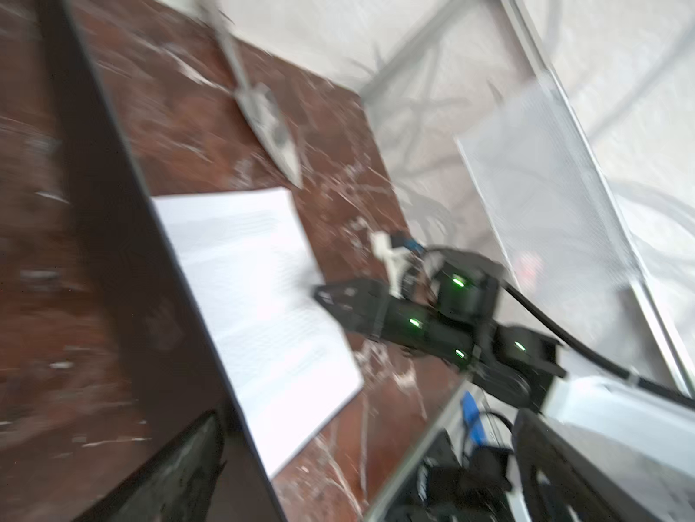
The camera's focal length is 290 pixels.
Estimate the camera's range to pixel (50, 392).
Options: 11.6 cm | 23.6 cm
23.6 cm
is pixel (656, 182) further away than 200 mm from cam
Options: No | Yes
Yes
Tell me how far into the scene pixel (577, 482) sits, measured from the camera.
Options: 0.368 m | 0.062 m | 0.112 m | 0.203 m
0.062 m
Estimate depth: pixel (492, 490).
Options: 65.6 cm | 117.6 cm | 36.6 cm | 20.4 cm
36.6 cm
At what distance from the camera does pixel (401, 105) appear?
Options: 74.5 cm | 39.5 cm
74.5 cm
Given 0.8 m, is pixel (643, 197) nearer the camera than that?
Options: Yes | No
Yes
